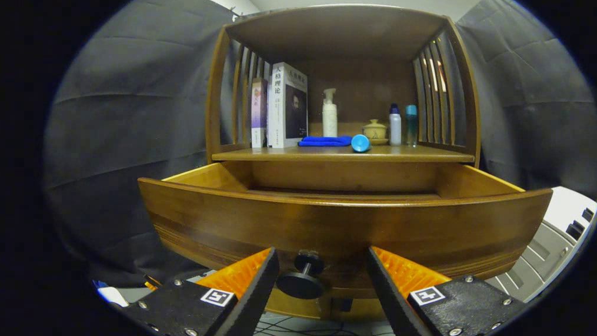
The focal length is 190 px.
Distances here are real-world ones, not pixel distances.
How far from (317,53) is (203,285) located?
0.740 meters

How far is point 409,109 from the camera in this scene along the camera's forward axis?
0.500 metres

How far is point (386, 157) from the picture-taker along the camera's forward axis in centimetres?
30.4

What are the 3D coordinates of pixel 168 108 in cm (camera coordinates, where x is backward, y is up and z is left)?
(-79.3, 35.1, 69.1)

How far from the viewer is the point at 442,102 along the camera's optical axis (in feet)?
1.196

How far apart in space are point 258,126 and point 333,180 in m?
0.288

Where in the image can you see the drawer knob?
(303,275)

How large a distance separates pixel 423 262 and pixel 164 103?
113.7 centimetres

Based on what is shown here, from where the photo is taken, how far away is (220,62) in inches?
14.40

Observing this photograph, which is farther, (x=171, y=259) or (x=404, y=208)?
(x=171, y=259)

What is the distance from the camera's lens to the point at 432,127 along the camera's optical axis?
1.542 feet

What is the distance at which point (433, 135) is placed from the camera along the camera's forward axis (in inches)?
17.81

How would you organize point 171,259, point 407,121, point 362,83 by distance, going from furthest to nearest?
point 171,259 > point 362,83 > point 407,121

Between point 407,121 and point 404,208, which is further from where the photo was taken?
point 407,121

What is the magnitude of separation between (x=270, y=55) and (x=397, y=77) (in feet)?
1.544

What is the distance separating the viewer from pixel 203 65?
3.036 ft

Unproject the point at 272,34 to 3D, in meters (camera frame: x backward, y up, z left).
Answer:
(-0.417, 0.432, 0.089)

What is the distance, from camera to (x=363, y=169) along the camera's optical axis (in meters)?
0.443
